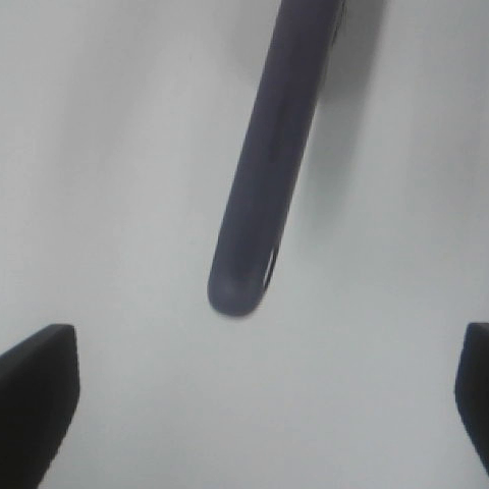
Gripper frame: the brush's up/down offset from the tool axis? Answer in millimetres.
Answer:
up 22 mm
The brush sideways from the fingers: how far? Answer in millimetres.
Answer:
right 7 mm
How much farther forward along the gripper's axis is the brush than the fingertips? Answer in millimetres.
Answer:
roughly 122 mm
